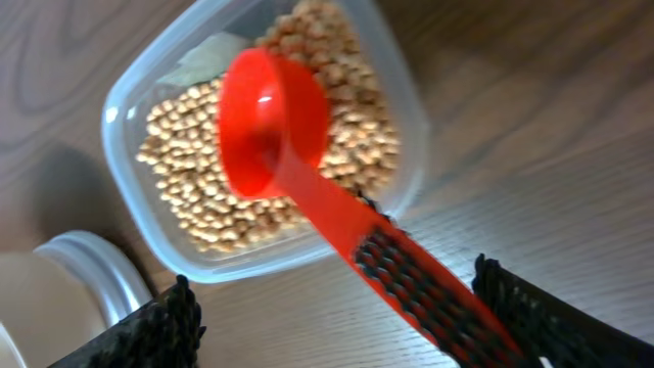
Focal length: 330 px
What's the image-vertical offset of the scoop seen at (273, 105) from the gripper's line in the wrist camera, in millimetres? Positive means up. 40
Compute the lateral displacement of the scoop seen at (273, 105) from the center of the fingertips. In millimetres, please. Use signs: + is right. -23
distance camera the scoop seen at (273, 105)
In millimetres, please. 150
